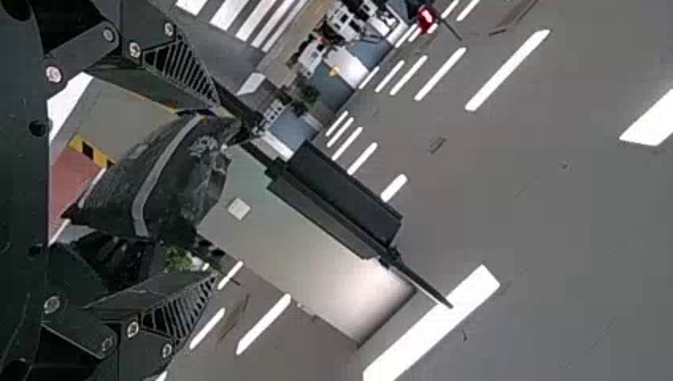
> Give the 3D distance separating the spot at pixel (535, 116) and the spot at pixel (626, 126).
36.1 in.
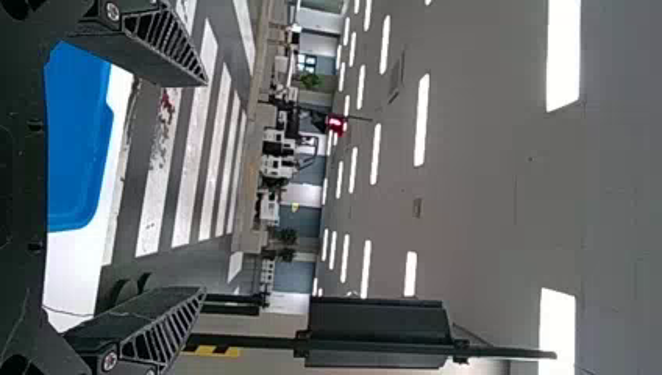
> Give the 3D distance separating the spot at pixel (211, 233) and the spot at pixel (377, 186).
130.4 in.
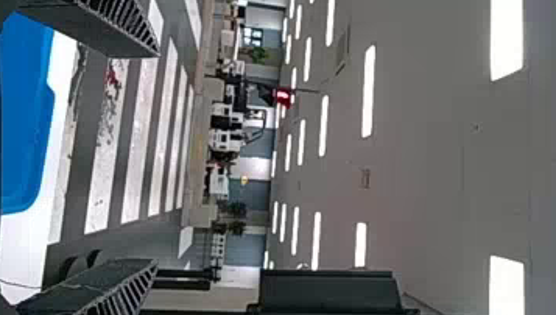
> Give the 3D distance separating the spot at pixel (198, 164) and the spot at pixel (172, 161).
72.8 in.
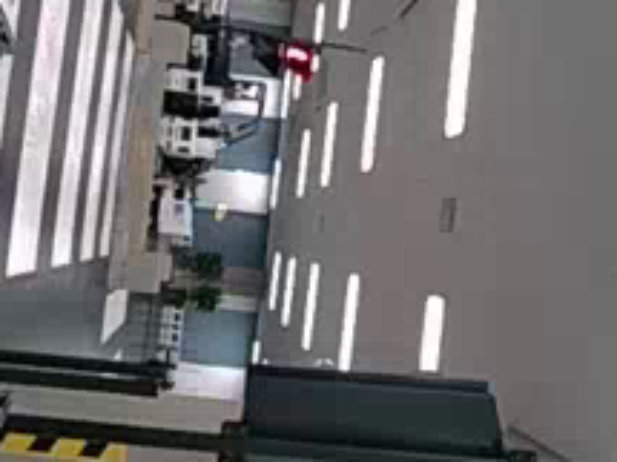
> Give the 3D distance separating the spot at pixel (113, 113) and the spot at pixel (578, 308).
160.8 in.
